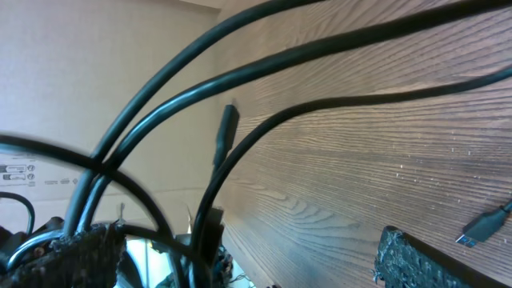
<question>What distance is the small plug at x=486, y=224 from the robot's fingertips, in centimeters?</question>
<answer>22.0</answer>
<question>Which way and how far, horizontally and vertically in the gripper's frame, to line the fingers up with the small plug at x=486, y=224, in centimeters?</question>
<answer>18.6 right, 7.5 down</answer>
